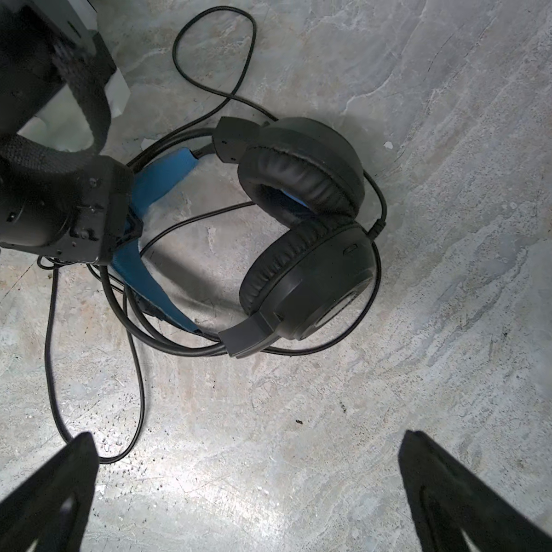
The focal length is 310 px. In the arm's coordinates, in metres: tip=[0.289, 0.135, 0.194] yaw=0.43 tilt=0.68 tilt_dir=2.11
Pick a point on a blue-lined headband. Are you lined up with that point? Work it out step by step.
Blue-lined headband: pixel (163, 176)
Spot straight below the gripper: (264, 379)
Gap right in the image: about -0.087 m
Gap up in the image: about 0.168 m
Image right, in the arm's axes = (cos(yaw), sin(yaw)) = (cos(0.43), sin(0.43)) = (0.909, 0.417)
Image up, in the arm's axes = (-sin(yaw), cos(yaw)) = (-0.417, 0.909)
Move = gap right * image right + gap up * image up = -0.087 * (0.909, 0.417) + 0.168 * (-0.417, 0.909) = (-0.149, 0.116) m
New position = tip + move = (0.289, 0.135) + (-0.149, 0.116) = (0.140, 0.251) m
Length of the move = sqrt((-0.149)^2 + 0.116^2) = 0.189 m
Lined up (within 0.02 m)? 0.189 >= 0.02, so no
